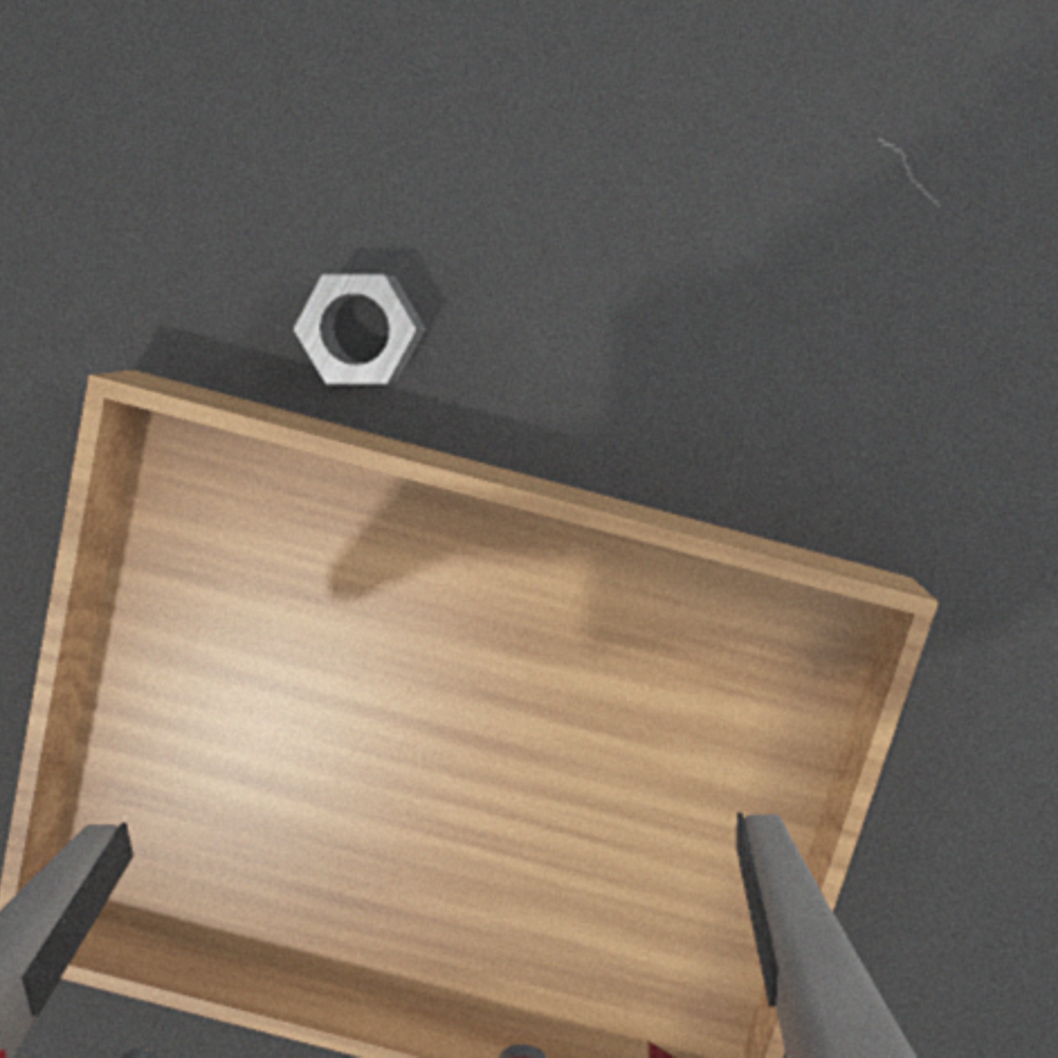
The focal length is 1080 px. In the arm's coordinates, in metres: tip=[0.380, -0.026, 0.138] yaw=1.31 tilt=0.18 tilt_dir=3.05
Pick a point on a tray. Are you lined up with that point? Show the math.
Tray: pixel (436, 737)
Going straight down, the gripper lands at: (480, 699)
Gap right in the picture ≈ -0.008 m
Gap up in the picture ≈ -0.008 m
Picture right, in the arm's axes = (cos(yaw), sin(yaw)) = (cos(1.31), sin(1.31)) = (0.258, 0.966)
Picture up, in the arm's axes = (-sin(yaw), cos(yaw)) = (-0.966, 0.258)
Move = gap right × picture right + gap up × picture up = -0.008 × (0.258, 0.966) + (-0.008) × (-0.966, 0.258) = (0.006, -0.010) m
New position = tip + move = (0.380, -0.026) + (0.006, -0.010) = (0.386, -0.036) m
Distance to move = √(0.006² + (-0.010)²) = 0.012 m
Lined up (within 0.02 m)? 0.012 < 0.02, so yes
